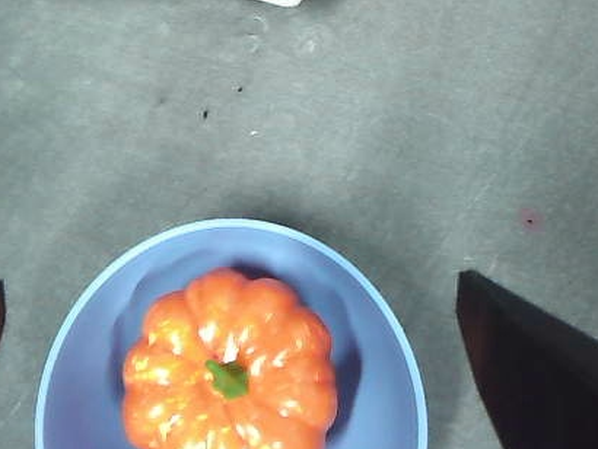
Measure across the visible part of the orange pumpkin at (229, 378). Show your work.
True size ≈ 7.5 cm
Opposite edges: (123, 378), (334, 378)
Apparent size = 334 − 123 = 211 px
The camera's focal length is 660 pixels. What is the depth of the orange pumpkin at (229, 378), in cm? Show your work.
Distance = focal length × true size / apparent size = 660 × 7.5 / 211 = 23.5 cm
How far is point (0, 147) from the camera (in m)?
0.331
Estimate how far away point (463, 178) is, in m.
0.305
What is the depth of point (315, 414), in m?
0.225
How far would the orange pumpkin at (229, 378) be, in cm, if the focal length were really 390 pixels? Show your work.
Distance = focal length × true size / apparent size = 390 × 7.5 / 211 = 13.9 cm
